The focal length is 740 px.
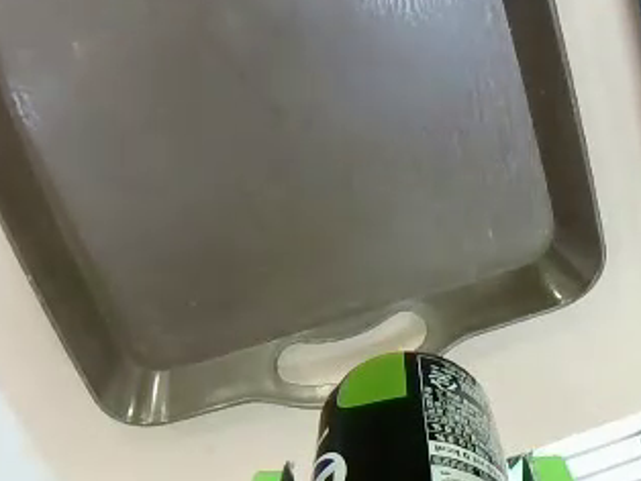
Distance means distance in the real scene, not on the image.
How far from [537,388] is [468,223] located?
0.12 meters

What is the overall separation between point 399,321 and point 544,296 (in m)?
0.08

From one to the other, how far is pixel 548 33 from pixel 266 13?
131 millimetres

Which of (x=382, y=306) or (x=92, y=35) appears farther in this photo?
(x=382, y=306)

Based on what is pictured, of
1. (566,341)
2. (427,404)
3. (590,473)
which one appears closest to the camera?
(427,404)

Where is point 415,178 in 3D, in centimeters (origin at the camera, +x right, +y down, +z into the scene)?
(4.7, -3.1, 36.9)

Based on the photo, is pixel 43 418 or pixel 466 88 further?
pixel 43 418

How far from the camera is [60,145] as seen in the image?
362mm

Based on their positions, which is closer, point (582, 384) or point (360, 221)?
point (360, 221)

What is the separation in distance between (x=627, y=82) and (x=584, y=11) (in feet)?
0.14

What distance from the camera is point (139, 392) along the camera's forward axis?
1.346 ft

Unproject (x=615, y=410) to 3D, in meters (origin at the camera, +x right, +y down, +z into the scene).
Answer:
(0.183, 0.106, 0.428)

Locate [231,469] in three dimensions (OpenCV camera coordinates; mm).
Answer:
(-57, 142, 444)

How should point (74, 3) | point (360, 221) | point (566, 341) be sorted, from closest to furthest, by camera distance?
point (74, 3) → point (360, 221) → point (566, 341)

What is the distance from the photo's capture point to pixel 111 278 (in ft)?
1.28

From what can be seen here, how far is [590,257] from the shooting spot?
36.6 centimetres

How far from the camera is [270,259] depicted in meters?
0.39

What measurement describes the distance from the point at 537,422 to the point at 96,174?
294 mm

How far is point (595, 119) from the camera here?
35.6 centimetres

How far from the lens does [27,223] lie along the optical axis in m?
0.36

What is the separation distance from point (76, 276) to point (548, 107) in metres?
0.26

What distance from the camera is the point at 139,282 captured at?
1.286 ft

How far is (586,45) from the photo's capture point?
1.121ft
